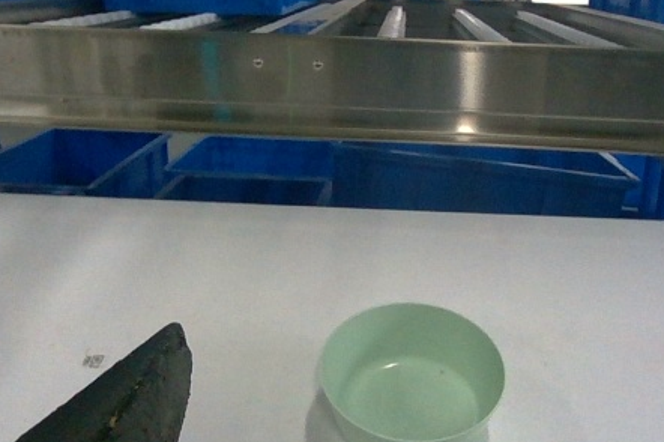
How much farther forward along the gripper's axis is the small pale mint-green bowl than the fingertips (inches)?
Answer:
9.5 in
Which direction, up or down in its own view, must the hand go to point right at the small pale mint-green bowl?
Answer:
down
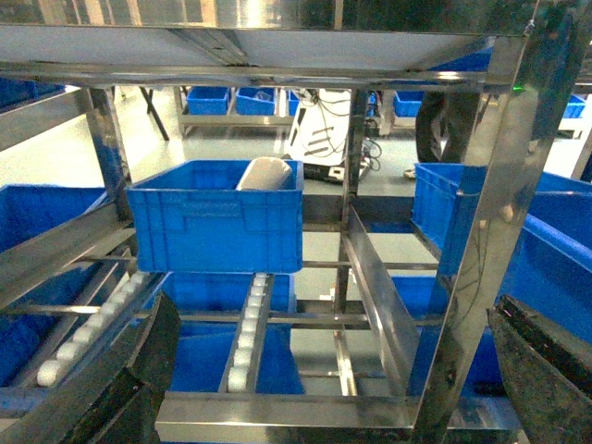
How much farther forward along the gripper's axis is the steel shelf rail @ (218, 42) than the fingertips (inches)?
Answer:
10.3 in
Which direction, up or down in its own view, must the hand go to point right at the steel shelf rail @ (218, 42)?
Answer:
up
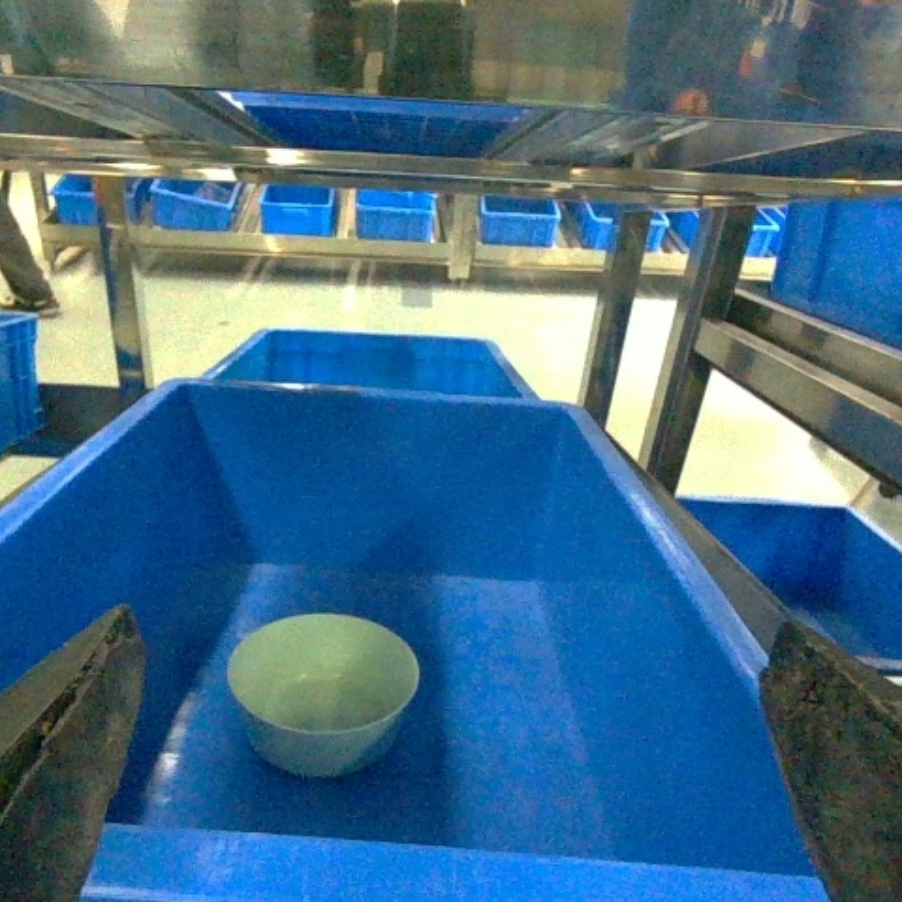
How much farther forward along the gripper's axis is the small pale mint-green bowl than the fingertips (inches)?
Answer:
11.9 in
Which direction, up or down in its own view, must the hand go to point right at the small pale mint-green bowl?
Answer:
down
